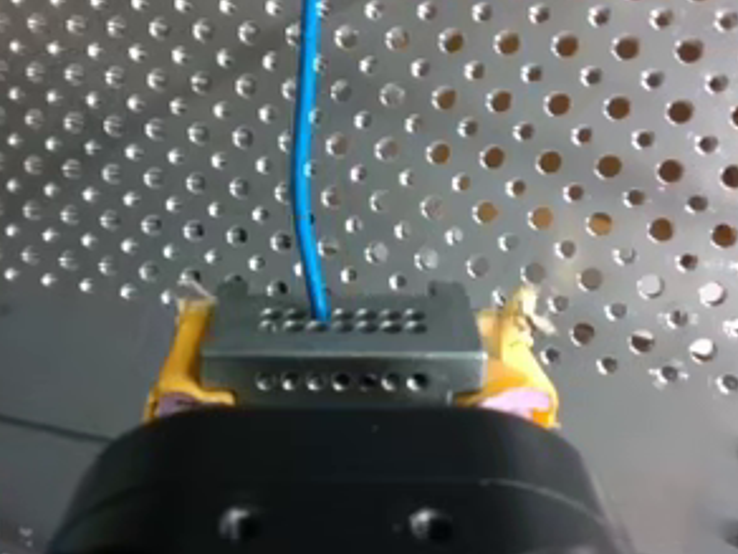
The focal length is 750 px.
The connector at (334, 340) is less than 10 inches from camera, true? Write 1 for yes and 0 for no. 1
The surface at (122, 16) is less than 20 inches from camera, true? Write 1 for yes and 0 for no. 1
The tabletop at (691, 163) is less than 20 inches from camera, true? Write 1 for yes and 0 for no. 1
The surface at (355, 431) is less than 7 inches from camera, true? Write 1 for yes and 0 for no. 1
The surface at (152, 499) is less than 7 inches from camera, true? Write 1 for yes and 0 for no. 1
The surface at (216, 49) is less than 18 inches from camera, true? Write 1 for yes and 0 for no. 1
